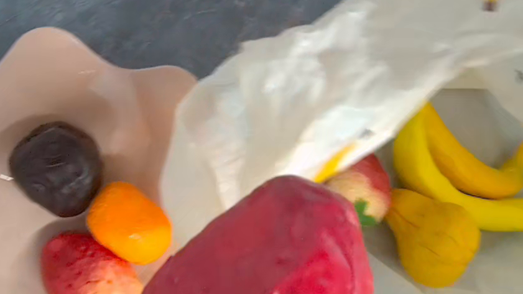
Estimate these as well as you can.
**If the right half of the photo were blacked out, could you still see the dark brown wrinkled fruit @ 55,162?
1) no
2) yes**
2) yes

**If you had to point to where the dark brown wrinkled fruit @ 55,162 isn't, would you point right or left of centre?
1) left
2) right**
2) right

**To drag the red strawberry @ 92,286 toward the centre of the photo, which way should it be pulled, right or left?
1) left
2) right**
2) right

